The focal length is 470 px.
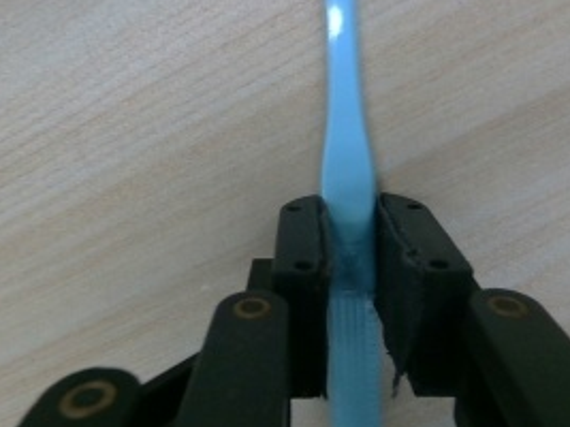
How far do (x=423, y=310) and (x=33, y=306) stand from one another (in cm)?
9.8

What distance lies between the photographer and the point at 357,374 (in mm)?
100

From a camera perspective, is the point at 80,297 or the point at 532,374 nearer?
the point at 532,374

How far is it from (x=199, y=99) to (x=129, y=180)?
0.083 feet

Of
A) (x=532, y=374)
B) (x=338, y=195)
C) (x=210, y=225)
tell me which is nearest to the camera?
(x=532, y=374)

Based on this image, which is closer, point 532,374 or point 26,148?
point 532,374

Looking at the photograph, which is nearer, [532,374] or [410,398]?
[532,374]

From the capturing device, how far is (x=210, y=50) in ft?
0.34

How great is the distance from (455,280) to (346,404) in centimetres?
4.7

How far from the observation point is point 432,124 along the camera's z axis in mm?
102

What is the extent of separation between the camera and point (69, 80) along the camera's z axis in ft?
0.35

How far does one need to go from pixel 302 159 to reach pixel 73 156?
53mm

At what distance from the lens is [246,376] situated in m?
0.06

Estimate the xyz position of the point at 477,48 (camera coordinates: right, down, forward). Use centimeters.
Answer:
(4.2, -3.6, 9.7)

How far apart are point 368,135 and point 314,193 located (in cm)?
1.9

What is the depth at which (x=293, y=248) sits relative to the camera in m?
0.08

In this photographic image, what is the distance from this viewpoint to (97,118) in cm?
10.7

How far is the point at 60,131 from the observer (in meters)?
0.11

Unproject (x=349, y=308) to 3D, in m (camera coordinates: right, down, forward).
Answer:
(0.014, 0.020, 0.097)

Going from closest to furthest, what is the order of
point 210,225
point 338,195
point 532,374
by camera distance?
point 532,374 → point 338,195 → point 210,225

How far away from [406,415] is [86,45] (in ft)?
0.37

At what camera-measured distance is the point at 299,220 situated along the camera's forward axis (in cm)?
8.4

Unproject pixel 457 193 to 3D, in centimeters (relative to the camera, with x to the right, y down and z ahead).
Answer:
(4.0, -0.5, 10.5)
